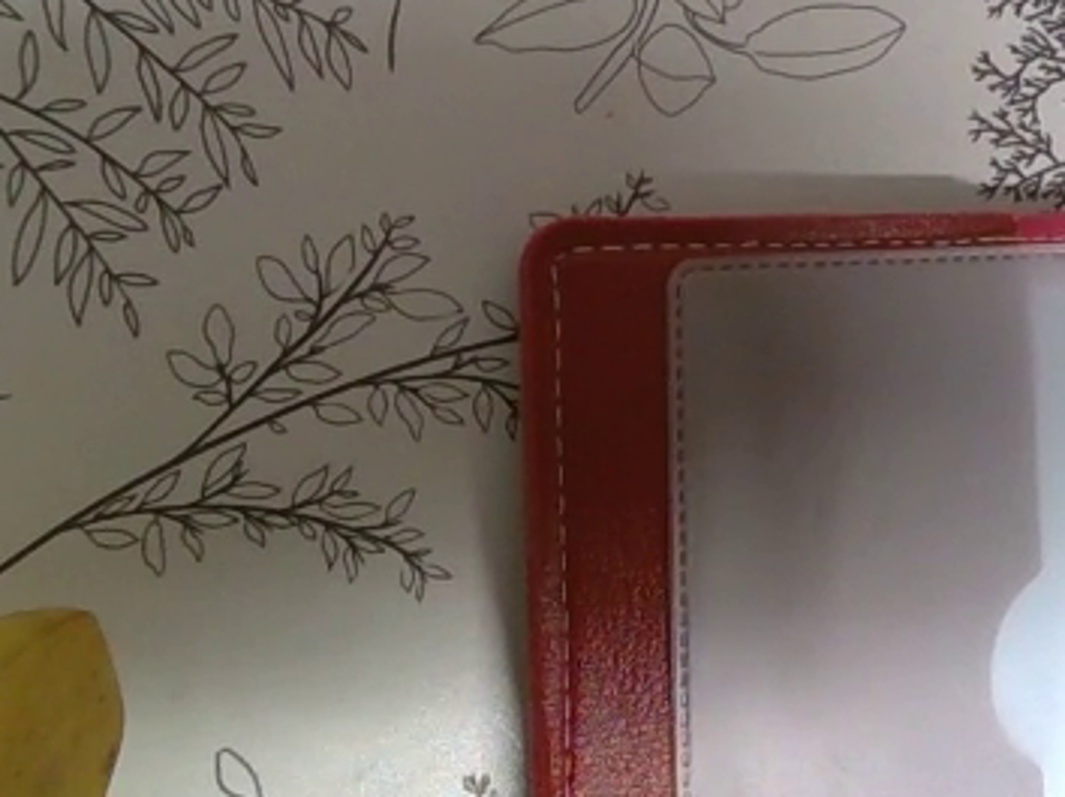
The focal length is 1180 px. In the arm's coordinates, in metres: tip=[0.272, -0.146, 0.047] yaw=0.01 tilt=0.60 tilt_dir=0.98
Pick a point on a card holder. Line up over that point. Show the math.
Card holder: at (934, 527)
Going straight down, the gripper lands at: (595, 575)
Gap right in the image ≈ 0.041 m
Gap up in the image ≈ 0.001 m
Image right, in the arm's axes = (cos(yaw), sin(yaw)) = (cos(0.01), sin(0.01)) = (1.000, 0.010)
Image up, in the arm's axes = (-sin(yaw), cos(yaw)) = (-0.010, 1.000)
Move = gap right × image right + gap up × image up = 0.041 × (1.000, 0.010) + 0.001 × (-0.010, 1.000) = (0.041, 0.001) m
Goal = tip + move = (0.272, -0.146) + (0.041, 0.001) = (0.313, -0.145) m
Length of the move = √(0.041² + 0.001²) = 0.041 m
Lined up already (within 0.02 m)? 0.041 ≥ 0.02, so no
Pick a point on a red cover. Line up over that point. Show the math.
Red cover: at (597, 383)
Going straight down, the gripper lands at: (595, 575)
Gap right in the image ≈ 0.000 m
Gap up in the image ≈ 0.020 m
Image right, in the arm's axes = (cos(yaw), sin(yaw)) = (cos(0.01), sin(0.01)) = (1.000, 0.010)
Image up, in the arm's axes = (-sin(yaw), cos(yaw)) = (-0.010, 1.000)
Move = gap right × image right + gap up × image up = 0.000 × (1.000, 0.010) + 0.020 × (-0.010, 1.000) = (0.000, 0.020) m
Goal = tip + move = (0.272, -0.146) + (0.000, 0.020) = (0.272, -0.126) m
Length of the move = √(0.000² + 0.020²) = 0.02000 m
Lined up already (within 0.02 m)? 0.02000 ≥ 0.02, so no
